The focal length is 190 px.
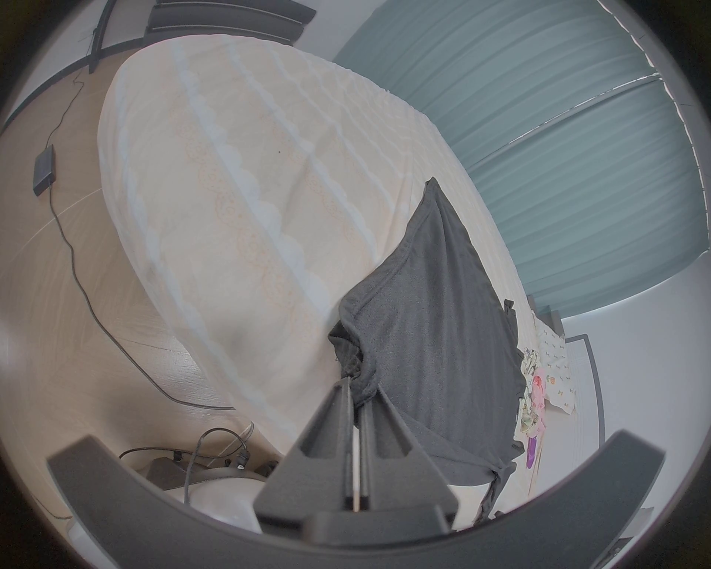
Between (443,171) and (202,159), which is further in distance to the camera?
(443,171)

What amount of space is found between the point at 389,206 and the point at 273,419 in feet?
0.761

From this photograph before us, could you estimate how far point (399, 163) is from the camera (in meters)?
0.285

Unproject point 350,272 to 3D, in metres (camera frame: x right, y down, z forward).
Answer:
(-0.004, -0.010, 0.146)

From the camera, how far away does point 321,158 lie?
168mm

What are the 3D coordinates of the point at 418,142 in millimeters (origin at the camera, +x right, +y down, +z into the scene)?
(175, -392, 441)

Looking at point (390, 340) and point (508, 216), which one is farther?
point (508, 216)

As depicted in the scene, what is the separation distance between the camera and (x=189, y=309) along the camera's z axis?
0.085 m

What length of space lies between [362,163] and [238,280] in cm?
20.1

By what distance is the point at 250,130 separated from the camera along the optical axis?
0.405 feet

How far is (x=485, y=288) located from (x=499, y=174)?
4.663 feet

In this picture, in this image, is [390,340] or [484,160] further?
[484,160]

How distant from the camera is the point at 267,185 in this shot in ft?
0.399

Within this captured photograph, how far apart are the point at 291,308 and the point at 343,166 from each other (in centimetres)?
16.0

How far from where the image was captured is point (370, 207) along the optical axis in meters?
0.189

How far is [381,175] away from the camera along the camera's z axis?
0.231 meters

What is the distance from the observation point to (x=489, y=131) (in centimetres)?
100.0

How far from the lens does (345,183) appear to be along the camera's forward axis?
17.7cm

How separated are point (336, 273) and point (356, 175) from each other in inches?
5.00

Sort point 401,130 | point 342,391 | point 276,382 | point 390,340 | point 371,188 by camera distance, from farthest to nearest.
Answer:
point 401,130, point 371,188, point 390,340, point 276,382, point 342,391

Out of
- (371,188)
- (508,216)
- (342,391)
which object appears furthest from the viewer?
(508,216)

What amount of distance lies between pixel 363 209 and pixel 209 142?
14.3cm

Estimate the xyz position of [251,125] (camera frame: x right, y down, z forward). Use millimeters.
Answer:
(-90, -140, 125)
